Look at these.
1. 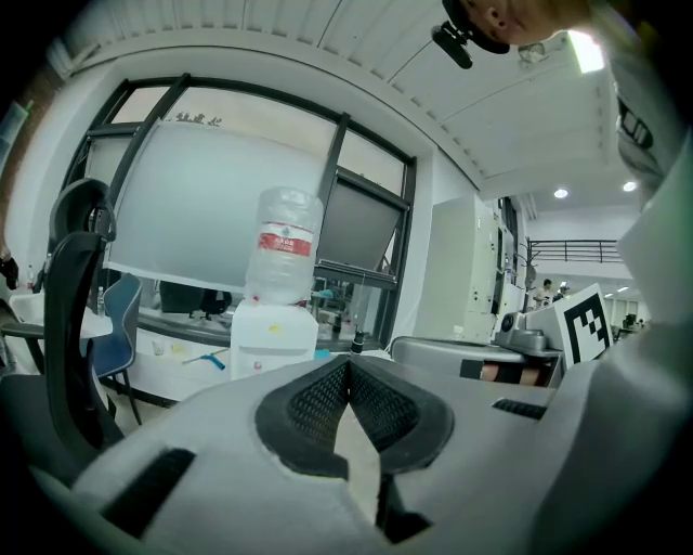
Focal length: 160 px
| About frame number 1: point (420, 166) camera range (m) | 1.56 |
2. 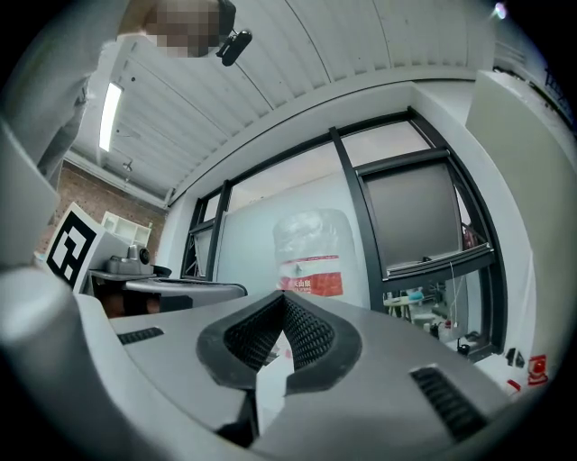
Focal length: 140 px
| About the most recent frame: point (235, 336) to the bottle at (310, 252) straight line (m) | 0.30 |
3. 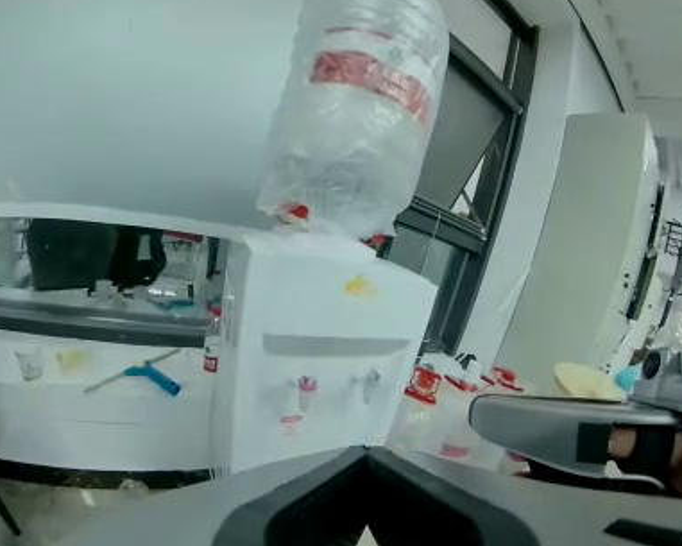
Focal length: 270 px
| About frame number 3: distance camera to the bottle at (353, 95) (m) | 0.34 |
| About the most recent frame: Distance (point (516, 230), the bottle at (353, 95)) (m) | 1.29 |
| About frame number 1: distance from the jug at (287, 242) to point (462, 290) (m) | 1.15 |
